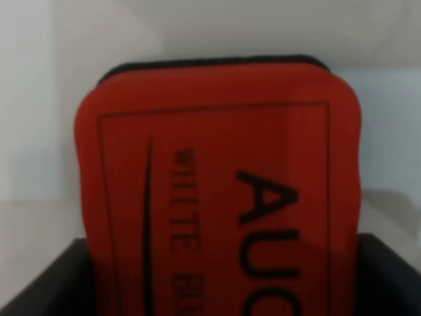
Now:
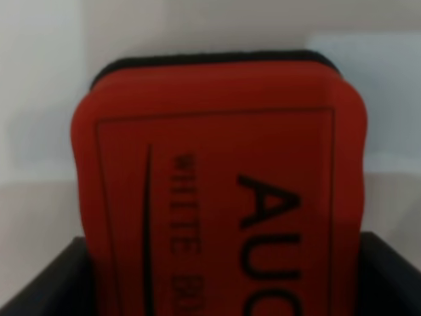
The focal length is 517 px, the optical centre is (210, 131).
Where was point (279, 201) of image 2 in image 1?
moved
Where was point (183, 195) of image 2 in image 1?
moved
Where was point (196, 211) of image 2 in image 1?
moved
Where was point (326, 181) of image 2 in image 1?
moved
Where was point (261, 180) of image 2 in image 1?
moved
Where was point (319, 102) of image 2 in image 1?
moved
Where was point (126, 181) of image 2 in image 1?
moved
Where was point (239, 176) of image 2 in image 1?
moved
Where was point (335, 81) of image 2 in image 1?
moved
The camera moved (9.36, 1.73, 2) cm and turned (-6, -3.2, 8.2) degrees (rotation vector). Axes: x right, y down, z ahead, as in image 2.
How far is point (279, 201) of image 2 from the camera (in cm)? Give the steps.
Same point in image 1: it moved, so can't triangulate
Depth ≈ 9.3 cm
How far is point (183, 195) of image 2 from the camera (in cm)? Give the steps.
Same point in image 1: it moved, so can't triangulate
Depth ≈ 9.2 cm
